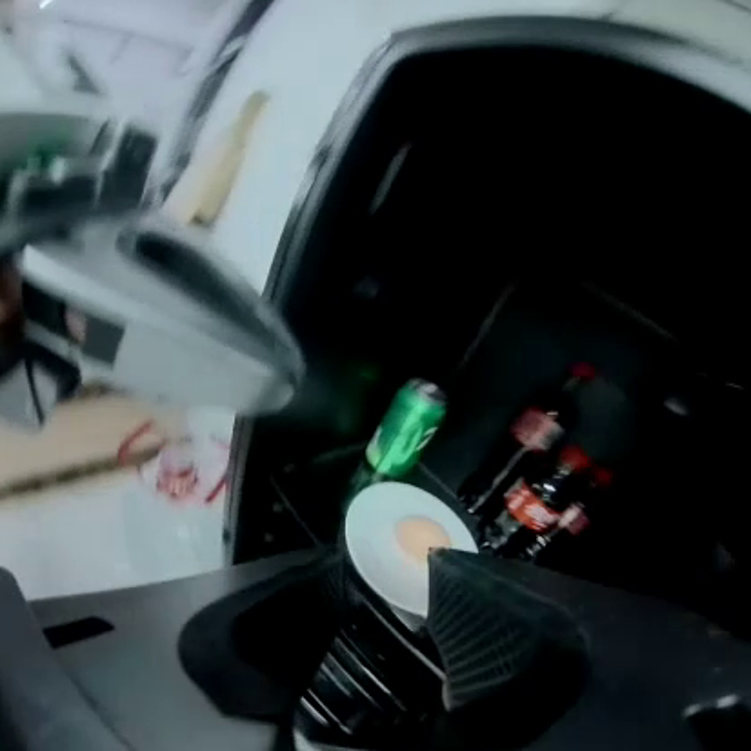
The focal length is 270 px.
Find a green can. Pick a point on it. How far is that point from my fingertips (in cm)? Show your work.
Where the fingertips would meet: pixel (364, 535), depth: about 10.7 cm
Green can: pixel (404, 426), depth: about 31.9 cm
Forward = object depth - fingertip depth = 31.9 - 10.7 = 21.2 cm
Right of the fingertips: about 3.4 cm
Down from the fingertips: about -3.0 cm
Total distance = sqrt(forward^2 + right^2 + down^2) = sqrt(21.2^2 + 3.4^2 + (-3.0)^2) = 21.7 cm
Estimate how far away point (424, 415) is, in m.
0.31
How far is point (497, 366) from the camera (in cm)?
40.2
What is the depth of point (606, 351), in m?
0.31
